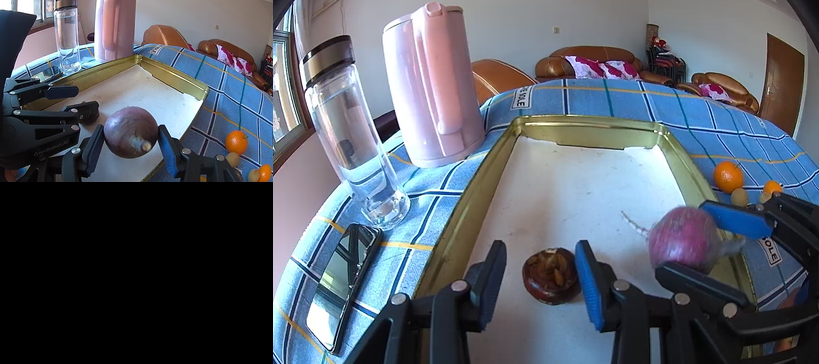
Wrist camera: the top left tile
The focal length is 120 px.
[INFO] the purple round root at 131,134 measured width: 48 millimeters
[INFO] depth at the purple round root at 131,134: 89 millimeters
